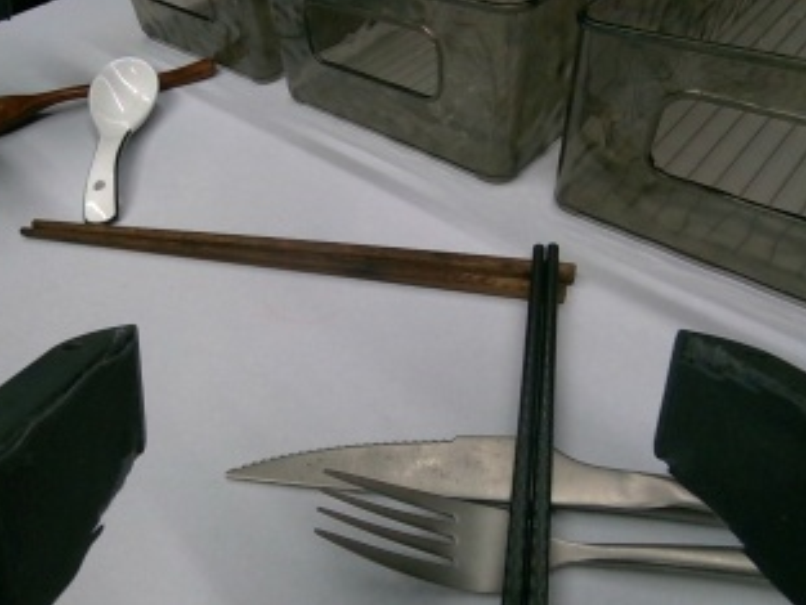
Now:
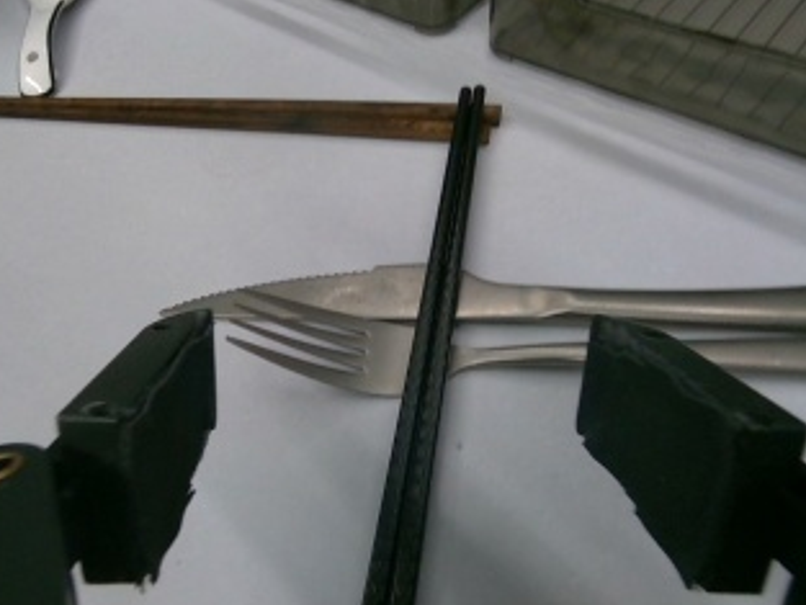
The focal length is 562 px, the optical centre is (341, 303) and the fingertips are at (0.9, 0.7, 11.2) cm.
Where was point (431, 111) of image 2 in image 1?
[503, 266]
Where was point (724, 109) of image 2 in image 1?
out of view
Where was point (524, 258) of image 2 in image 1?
[615, 435]
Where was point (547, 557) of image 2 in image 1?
out of view
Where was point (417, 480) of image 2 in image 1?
out of view
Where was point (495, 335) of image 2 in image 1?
[596, 528]
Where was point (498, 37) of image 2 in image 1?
[563, 191]
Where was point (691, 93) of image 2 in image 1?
[768, 263]
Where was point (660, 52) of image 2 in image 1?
[729, 218]
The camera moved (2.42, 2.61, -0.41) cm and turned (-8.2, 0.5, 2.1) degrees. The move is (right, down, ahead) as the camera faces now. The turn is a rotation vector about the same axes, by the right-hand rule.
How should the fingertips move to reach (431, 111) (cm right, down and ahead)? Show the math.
Match in image 1: (503, 266)
Lens distortion: small
Without the rotation = (503, 266) rotated by (8.2, -0.5, -2.1) degrees = (498, 178)
Parallax in x = 498 − 431 = 67 px
Pixels from centre = 498 − 341 = 157 px
Depth = (focal length × move right − pixels from centre × move ahead) ÷ parallax = (562 × 2.42 − 157 × (-0.41)) ÷ 67 = (1360.04 − (-64.37)) ÷ 67 = 1424.41 ÷ 67 = 21.3 cm
Right of the camera = (x − centre x) × depth ÷ focal length = (431 − 341) × 21.3 ÷ 562 = 3.4 cm
Down from the camera = (y − centre y) × depth ÷ focal length = (111 − 303) × 21.3 ÷ 562 = -7.3 cm
From the fingertips = (right, down, depth) − fingertips = (3.4, -7.3, 21.3) − (0.9, 0.7, 11.2) = (2.5, -8.0, 10.1) cm
Between the fingers? no
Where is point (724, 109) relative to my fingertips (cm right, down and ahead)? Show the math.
Match in image 1: out of view, so can't triangulate
Depth ≈ 18.2 cm
Right of the camera ≈ 12.5 cm
Down from the camera ≈ -6.4 cm
From the fingertips = (right, down, depth) − fingertips = (12.5, -6.4, 18.2) − (0.9, 0.7, 11.2) = (11.6, -7.1, 7.0) cm
Between the fingers? no
